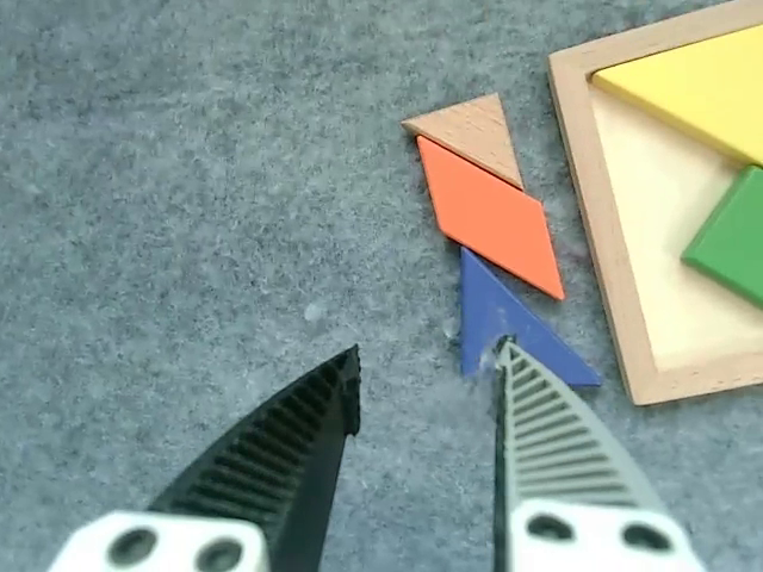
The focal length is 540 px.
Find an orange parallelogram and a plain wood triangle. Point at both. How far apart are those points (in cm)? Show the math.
Orange parallelogram: pixel (491, 216), depth: about 18.4 cm
Plain wood triangle: pixel (476, 132), depth: about 18.5 cm
Gap across the image: about 2.9 cm
Depth gap = 18.5 - 18.4 = 0.1 cm
Distance = sqrt(gap across the image^2 + depth gap^2) = sqrt(2.9^2 + 0.1^2) = 2.9 cm
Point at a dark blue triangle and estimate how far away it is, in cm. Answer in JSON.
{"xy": [514, 328], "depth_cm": 18.4}
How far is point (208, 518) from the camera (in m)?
0.078
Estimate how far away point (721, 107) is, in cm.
17.1
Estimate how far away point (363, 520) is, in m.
0.203
